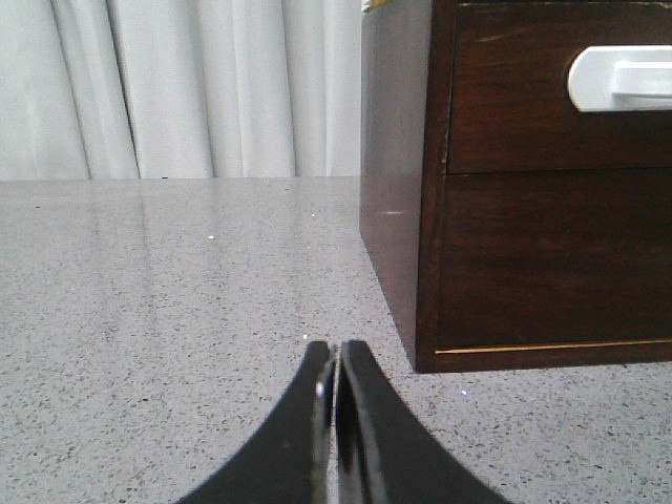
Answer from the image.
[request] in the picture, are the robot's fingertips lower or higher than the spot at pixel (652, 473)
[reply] higher
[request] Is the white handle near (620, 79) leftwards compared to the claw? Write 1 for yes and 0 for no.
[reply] 0
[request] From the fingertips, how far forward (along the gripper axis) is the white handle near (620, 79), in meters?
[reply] 0.15 meters
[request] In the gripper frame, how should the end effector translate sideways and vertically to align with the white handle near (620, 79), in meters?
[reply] right: 0.13 meters, up: 0.05 meters
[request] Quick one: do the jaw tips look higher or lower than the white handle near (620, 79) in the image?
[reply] lower
